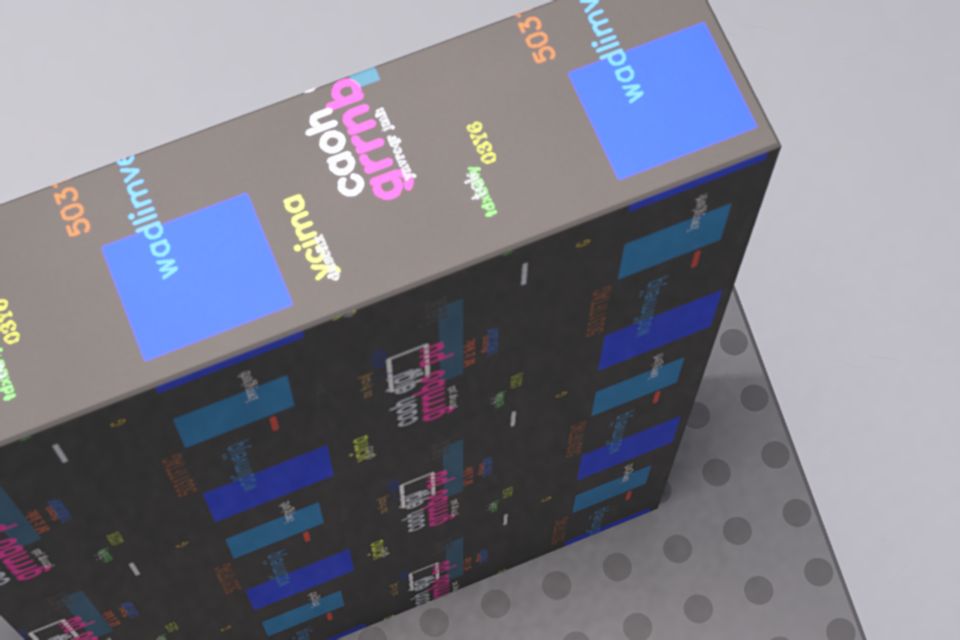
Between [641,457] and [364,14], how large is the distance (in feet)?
3.261

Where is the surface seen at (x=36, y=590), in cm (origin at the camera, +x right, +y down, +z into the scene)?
(-10.7, 6.5, 50.7)

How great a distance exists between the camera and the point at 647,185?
43.0cm

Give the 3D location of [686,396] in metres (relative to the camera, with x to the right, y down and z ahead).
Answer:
(0.058, 0.021, 0.588)

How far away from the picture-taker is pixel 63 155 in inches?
60.53

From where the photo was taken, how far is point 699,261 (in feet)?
1.580

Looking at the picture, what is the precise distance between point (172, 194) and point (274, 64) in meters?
1.152

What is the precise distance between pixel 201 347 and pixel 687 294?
0.135 m

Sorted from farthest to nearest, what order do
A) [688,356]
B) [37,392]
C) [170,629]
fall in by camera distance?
1. [170,629]
2. [688,356]
3. [37,392]

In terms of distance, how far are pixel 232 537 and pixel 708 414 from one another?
0.236 m

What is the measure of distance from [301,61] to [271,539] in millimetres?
1049

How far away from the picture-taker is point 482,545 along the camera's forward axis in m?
0.654

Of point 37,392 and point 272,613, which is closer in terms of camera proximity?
point 37,392

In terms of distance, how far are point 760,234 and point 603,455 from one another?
930 mm

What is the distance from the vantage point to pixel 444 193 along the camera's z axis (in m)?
0.429

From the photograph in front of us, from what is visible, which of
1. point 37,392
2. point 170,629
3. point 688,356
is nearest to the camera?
point 37,392

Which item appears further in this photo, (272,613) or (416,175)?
(272,613)

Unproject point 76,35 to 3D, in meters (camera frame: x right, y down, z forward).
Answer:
(-0.302, -0.213, 1.571)

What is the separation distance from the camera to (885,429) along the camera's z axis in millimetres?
1471

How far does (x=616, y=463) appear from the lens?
2.057 ft

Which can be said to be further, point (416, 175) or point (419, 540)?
point (419, 540)

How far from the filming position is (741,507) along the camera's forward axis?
0.710 meters

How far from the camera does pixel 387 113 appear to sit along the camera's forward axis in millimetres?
435
